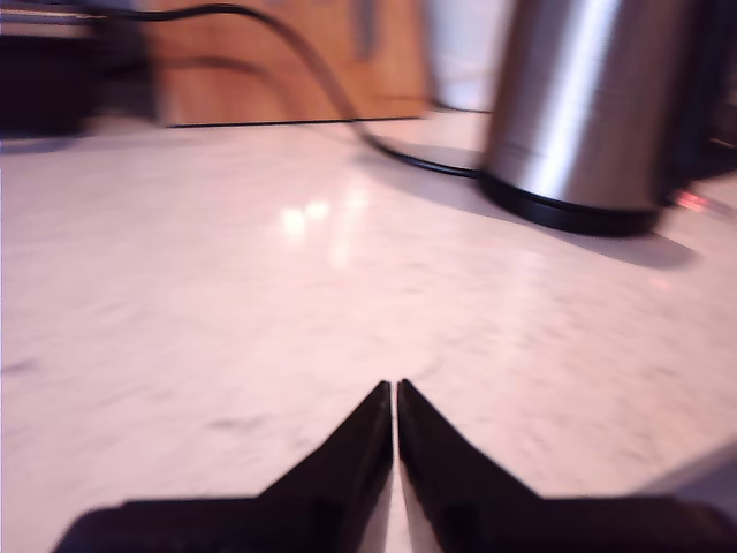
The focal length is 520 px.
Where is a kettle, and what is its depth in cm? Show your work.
Pixel: (587, 104)
Edge pixels: (499, 82), (704, 127)
Apparent size = √((704 − 499)² + (127 − 82)²) = 210 px
Real size ≈ 13.0 cm
Distance = focal length × real size / apparent size = 520 × 13.0 / 210 = 32.2 cm
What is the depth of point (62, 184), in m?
0.332
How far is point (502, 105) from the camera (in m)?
0.363
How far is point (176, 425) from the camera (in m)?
0.180
